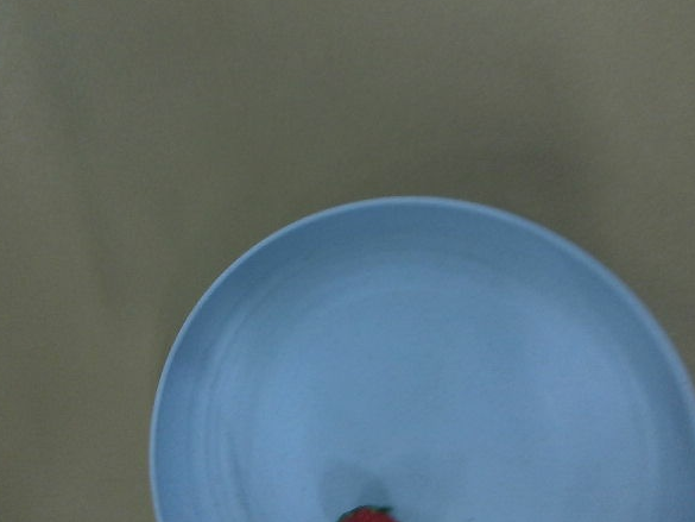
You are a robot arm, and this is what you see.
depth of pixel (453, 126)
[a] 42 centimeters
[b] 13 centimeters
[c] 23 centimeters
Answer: [c] 23 centimeters
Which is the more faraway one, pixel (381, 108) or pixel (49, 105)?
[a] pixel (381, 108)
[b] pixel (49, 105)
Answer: [b] pixel (49, 105)
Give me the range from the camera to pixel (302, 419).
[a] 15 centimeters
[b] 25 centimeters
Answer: [b] 25 centimeters
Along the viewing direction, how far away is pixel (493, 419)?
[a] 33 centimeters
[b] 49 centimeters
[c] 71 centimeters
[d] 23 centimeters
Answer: [d] 23 centimeters
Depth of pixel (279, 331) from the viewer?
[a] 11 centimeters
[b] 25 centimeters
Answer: [b] 25 centimeters
